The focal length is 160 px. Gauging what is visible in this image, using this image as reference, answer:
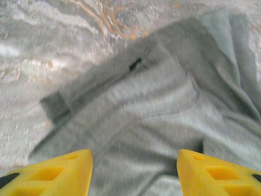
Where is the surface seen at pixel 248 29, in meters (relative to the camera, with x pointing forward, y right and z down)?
(0.201, 0.148, -0.088)

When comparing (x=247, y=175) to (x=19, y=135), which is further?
(x=19, y=135)

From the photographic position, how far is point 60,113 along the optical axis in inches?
7.34

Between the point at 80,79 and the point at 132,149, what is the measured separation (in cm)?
9.8

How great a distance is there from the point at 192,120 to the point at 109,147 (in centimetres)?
9.3

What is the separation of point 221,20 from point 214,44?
0.098ft

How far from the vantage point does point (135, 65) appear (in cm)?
18.6

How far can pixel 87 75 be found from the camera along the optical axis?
0.18 m

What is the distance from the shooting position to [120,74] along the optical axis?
18.8cm

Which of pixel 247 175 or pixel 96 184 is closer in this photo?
pixel 247 175

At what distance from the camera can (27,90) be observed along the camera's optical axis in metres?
0.18

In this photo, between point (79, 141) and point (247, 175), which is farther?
point (79, 141)

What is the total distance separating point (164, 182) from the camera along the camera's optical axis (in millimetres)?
175

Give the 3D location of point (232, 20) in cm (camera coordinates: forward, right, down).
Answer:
(19.6, 12.4, -9.7)

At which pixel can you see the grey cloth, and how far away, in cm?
(155, 102), 16.9 cm

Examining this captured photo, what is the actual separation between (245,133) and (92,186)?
0.580 feet

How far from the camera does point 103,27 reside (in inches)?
7.00

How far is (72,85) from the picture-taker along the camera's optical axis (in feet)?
0.60
